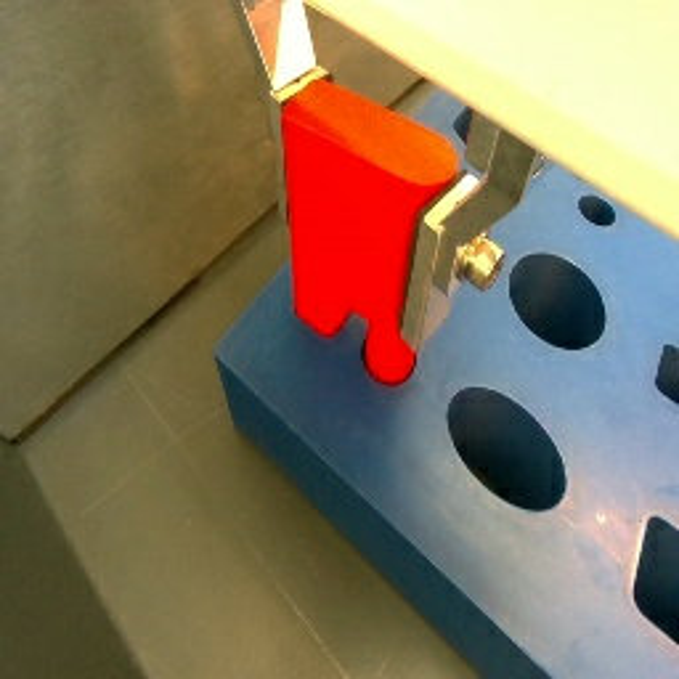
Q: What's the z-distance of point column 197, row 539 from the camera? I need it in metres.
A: 0.19 metres
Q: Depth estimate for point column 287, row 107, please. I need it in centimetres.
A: 12 centimetres
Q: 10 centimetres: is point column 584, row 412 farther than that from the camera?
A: yes
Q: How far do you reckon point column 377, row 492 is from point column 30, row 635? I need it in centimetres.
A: 12 centimetres
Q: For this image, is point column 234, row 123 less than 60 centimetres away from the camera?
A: yes
